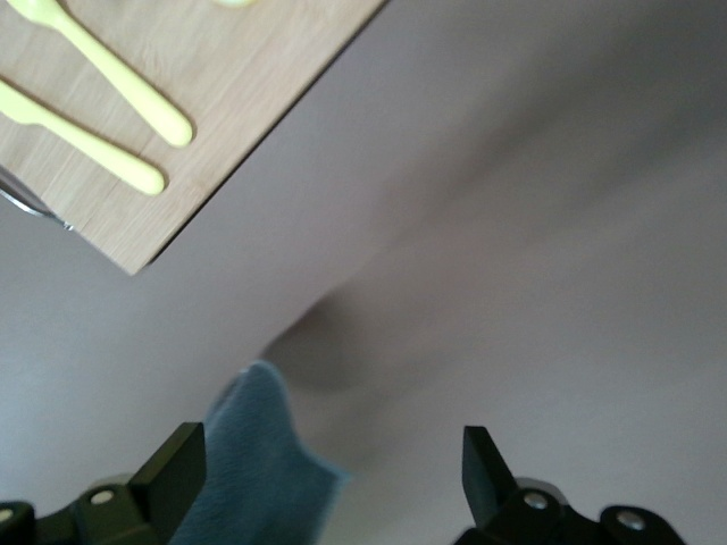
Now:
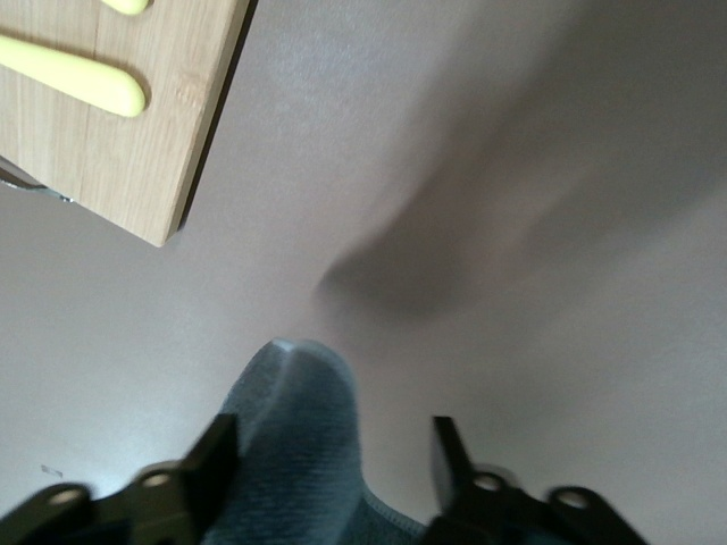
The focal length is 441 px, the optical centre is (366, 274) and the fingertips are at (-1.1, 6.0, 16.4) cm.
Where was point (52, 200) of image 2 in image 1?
[54, 225]
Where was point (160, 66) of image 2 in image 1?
[181, 172]
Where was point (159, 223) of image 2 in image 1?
[139, 260]
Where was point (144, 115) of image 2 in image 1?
[159, 195]
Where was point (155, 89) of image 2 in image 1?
[172, 182]
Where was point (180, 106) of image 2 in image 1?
[185, 196]
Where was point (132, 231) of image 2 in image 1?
[115, 260]
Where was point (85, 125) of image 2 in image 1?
[111, 188]
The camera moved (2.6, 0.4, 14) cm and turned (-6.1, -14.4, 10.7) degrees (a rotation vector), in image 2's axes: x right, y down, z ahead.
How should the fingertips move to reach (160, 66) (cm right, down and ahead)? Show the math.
In image 1: (181, 172)
Lens distortion: small
With the camera's turn undone = (181, 172) rotated by (6.1, 14.4, -10.7) degrees = (279, 156)
Disparity in x = 279 - 160 = 119 px
Pixels from centre = 279 - 366 = -87 px
Depth = (focal length × move right - pixels from centre × move ahead) / disparity = (441 × 2.6 - (-87) × 14) / 119 = (1146.6 - (-1218)) / 119 = 2364.6 / 119 = 19.9 cm
Right of the camera ≈ -9.4 cm
Down from the camera ≈ -9.5 cm
Offset = (right, down, depth) - fingertips = (-9.4, -9.5, 19.9) - (-1.1, 6.0, 16.4) = (-8.3, -15.5, 3.5) cm
Would the fingertips close on that exact spot? no
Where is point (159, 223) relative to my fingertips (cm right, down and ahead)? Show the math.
In image 1: (139, 260)
Lens distortion: small
With the camera's turn undone = (139, 260) rotated by (6.1, 14.4, -10.7) degrees = (261, 245)
Disparity in x = 261 - 159 = 102 px
Pixels from centre = 261 - 366 = -105 px
Depth = (focal length × move right - pixels from centre × move ahead) / disparity = (441 × 2.6 - (-105) × 14) / 102 = (1146.6 - (-1470)) / 102 = 2616.6 / 102 = 25.7 cm
Right of the camera = (x - centre x) × depth / focal length = (159 - 366) × 25.7 / 441 = -12.1 cm
Down from the camera = (y - centre y) × depth / focal length = (223 - 274) × 25.7 / 441 = -3.0 cm
Offset = (right, down, depth) - fingertips = (-12.1, -3.0, 25.7) - (-1.1, 6.0, 16.4) = (-11.0, -9.0, 9.3) cm
Would the fingertips close on that exact spot? no
